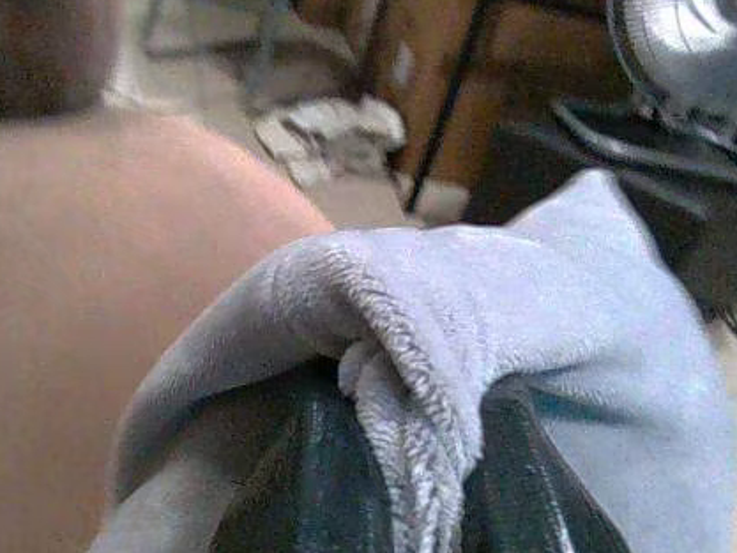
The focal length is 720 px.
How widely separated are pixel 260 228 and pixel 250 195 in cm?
5.7

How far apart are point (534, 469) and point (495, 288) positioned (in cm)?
3.4

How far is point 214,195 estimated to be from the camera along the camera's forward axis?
626 millimetres

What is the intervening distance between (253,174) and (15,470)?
0.400 metres

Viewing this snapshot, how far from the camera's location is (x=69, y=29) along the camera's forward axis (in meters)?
0.678

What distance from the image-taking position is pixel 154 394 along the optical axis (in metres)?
0.112

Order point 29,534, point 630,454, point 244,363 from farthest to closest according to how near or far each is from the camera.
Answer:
point 29,534
point 630,454
point 244,363

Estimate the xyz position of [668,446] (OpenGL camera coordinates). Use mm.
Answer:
(50, -29, -122)

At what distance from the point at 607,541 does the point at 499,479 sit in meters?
0.011

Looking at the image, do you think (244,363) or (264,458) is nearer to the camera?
(264,458)

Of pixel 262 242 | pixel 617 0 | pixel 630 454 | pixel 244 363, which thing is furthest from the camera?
pixel 617 0

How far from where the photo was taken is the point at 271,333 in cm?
8.6

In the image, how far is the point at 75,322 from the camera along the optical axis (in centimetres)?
44.3

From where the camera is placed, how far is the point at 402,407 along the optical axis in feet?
0.226

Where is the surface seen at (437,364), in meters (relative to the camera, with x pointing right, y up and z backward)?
(0.007, -0.009, -0.070)

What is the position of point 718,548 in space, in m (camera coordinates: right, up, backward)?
(0.061, -0.048, -0.126)

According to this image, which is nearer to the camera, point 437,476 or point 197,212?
point 437,476

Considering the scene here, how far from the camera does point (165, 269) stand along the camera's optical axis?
51.4 centimetres

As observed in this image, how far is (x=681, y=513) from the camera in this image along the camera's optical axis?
0.399ft

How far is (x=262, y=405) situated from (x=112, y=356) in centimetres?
36.4

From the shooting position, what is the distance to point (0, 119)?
0.679m

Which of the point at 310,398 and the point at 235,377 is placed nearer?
the point at 310,398
